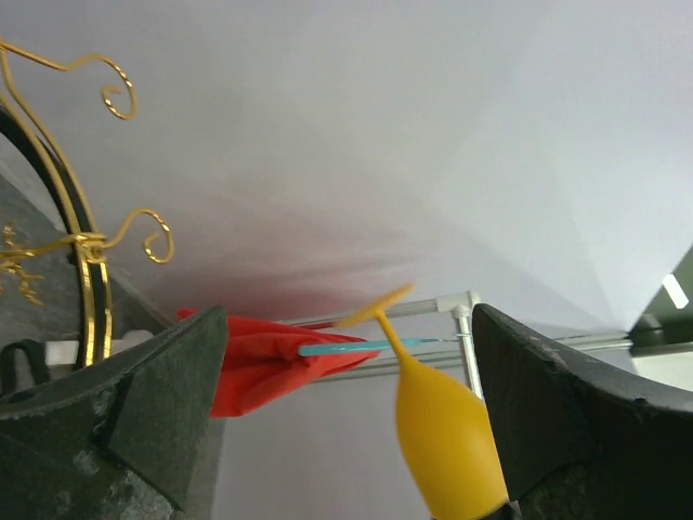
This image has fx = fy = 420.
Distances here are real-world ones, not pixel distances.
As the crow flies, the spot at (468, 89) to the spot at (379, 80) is 10 centimeters.
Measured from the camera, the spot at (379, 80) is 45 centimeters away.
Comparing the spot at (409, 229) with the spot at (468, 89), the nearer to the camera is the spot at (468, 89).
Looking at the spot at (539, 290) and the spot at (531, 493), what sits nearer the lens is the spot at (531, 493).
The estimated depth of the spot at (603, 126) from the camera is 50 centimeters.
